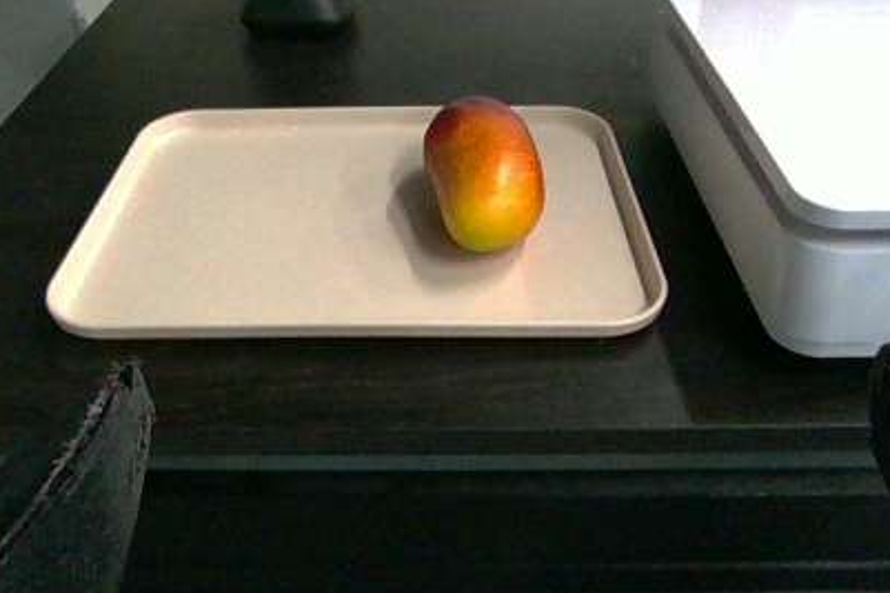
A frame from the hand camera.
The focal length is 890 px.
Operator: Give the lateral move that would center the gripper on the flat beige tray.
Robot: left: 9.0 centimeters
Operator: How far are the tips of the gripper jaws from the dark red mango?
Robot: 35.1 centimeters
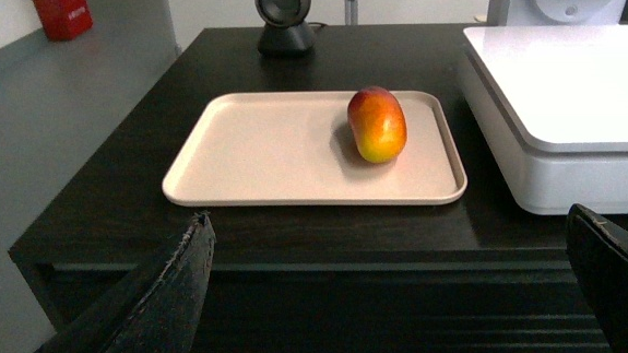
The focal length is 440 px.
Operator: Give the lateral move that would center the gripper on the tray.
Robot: left: 10.4 centimeters
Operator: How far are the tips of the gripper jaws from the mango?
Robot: 35.5 centimeters
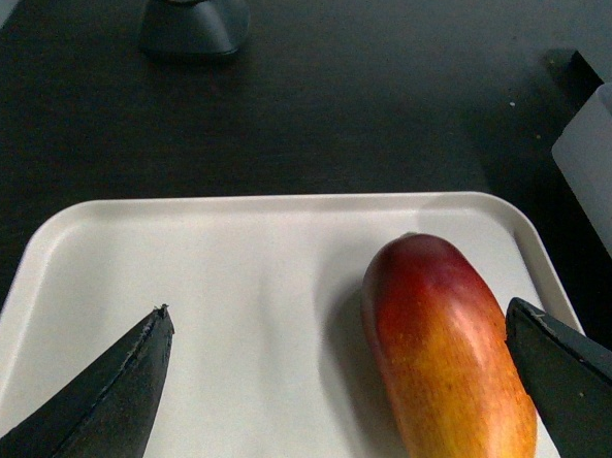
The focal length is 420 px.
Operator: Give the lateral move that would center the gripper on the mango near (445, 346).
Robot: right: 4.5 centimeters
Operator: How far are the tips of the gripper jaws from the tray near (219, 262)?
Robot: 15.0 centimeters
